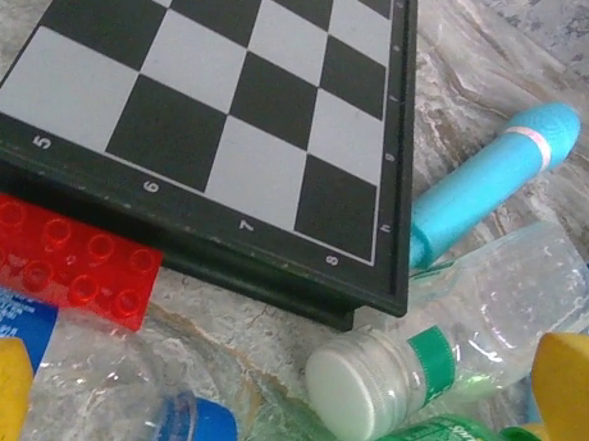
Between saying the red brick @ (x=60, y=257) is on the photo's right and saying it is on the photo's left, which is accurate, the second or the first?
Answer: the second
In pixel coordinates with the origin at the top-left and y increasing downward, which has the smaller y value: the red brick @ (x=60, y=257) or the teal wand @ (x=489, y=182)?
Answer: the teal wand
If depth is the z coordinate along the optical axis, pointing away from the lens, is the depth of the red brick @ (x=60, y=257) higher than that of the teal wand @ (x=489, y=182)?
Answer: no
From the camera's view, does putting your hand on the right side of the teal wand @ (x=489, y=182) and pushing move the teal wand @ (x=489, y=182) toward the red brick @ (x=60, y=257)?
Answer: yes
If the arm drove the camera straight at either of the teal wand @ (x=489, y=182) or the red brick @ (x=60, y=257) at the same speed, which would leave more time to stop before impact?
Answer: the teal wand
